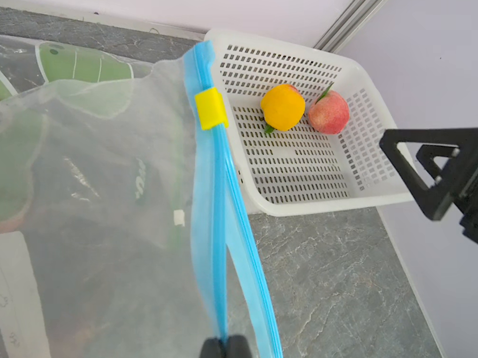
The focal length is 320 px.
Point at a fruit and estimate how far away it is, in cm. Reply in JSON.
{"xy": [283, 101], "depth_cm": 51.7}
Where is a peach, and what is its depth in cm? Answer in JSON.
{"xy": [328, 115], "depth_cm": 56.6}
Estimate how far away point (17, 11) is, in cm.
44.2
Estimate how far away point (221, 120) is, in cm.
11.7
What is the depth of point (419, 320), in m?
0.539
